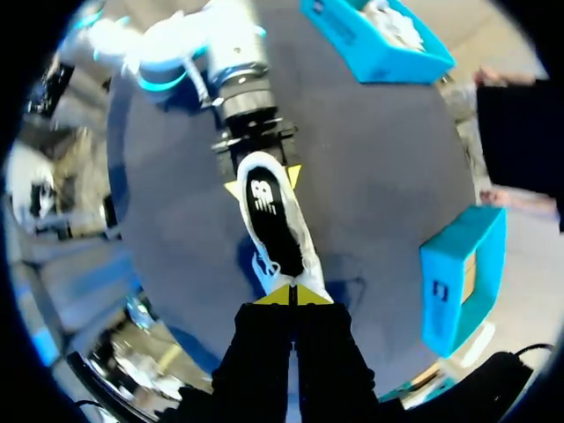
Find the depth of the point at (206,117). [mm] 299 millimeters
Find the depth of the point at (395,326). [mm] 383 millimeters
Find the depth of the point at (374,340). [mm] 380 millimeters
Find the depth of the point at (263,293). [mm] 335 millimeters
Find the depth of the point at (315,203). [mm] 334 millimeters
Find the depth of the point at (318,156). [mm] 328 millimeters
